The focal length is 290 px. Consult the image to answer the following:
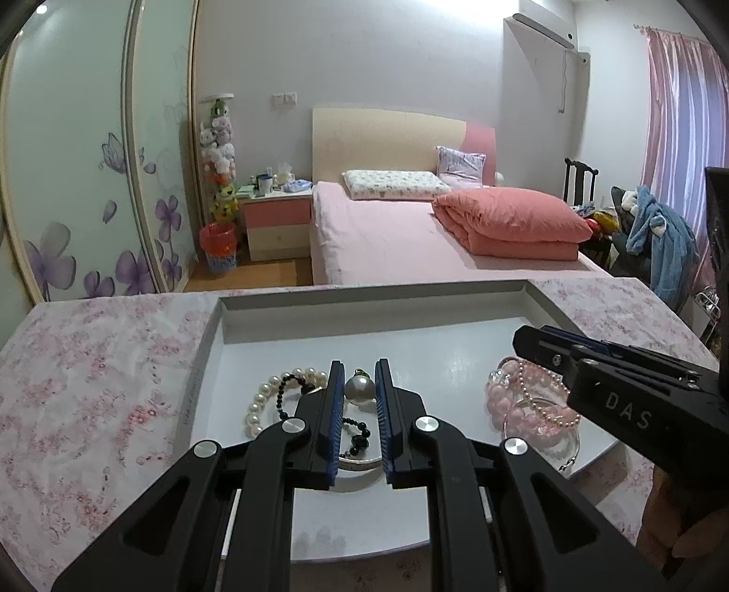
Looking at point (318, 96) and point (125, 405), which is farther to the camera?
point (318, 96)

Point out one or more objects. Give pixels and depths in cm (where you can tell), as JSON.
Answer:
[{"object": "red bin", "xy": [218, 248], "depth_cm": 168.3}, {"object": "large pearl pendant", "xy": [359, 390], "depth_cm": 11.8}, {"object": "white pearl bracelet", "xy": [262, 405]}, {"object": "pink bed", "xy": [408, 236], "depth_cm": 126.2}, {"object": "nightstand", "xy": [279, 217], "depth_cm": 177.8}, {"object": "folded coral quilt", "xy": [511, 222], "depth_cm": 105.7}]

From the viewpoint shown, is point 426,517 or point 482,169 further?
point 482,169

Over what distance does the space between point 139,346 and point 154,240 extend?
1.39m

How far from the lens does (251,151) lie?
1.79 meters

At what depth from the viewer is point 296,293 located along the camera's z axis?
0.831 feet

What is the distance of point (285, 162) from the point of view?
1.89 metres

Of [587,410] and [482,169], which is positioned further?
[482,169]

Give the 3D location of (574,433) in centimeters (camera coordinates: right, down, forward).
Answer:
(16.6, 10.8, 16.3)

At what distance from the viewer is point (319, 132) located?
1.78 metres

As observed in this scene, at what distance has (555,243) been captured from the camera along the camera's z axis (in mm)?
1136

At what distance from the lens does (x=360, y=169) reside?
77.27 inches

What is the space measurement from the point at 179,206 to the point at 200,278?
510 mm

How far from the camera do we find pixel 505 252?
113.3 centimetres

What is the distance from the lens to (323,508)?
130mm

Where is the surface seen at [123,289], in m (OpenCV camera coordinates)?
(-1.072, -0.029, 0.959)

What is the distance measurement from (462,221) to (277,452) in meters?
1.34

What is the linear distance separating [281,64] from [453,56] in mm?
1315
